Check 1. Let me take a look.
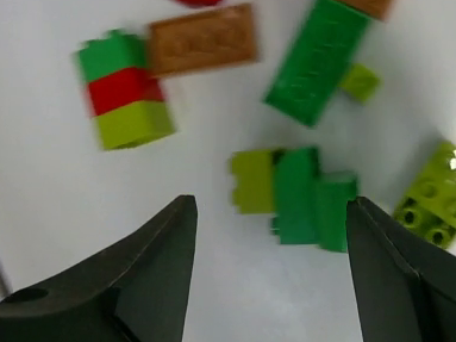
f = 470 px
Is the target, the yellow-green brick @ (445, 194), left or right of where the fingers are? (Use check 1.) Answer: right
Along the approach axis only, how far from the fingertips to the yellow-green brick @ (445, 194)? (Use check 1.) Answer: ~4cm
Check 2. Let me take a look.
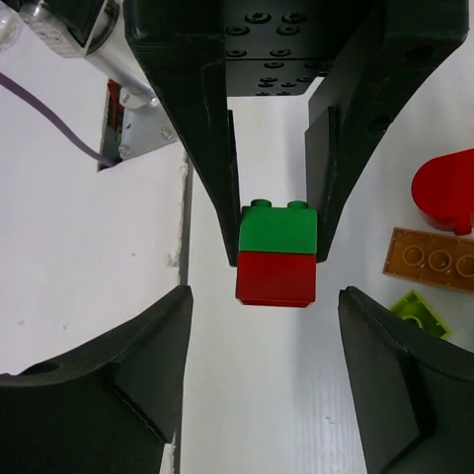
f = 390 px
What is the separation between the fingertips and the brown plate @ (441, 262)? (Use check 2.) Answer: ~14cm
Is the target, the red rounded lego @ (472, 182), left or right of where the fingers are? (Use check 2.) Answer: right
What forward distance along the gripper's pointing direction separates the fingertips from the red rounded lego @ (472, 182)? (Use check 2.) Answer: ~9cm
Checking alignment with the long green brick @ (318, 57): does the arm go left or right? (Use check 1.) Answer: right
